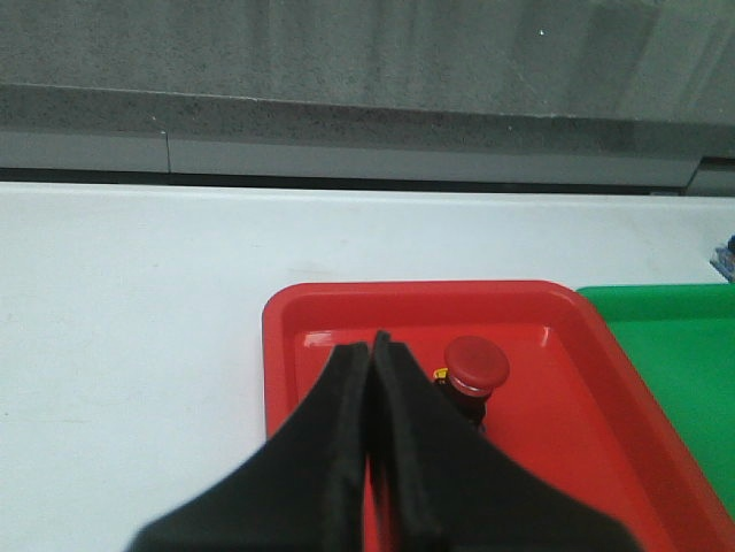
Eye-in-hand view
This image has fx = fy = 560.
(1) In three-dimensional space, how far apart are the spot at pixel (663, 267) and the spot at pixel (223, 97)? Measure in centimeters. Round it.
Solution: 45 cm
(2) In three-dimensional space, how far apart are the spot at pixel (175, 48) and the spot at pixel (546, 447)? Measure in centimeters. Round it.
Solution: 49 cm
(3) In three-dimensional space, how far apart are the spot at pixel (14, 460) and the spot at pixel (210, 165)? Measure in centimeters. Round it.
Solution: 31 cm
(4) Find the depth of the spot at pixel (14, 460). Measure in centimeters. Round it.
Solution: 33 cm
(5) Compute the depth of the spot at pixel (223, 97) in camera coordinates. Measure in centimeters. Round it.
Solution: 50 cm
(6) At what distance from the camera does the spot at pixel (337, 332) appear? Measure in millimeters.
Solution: 434 mm
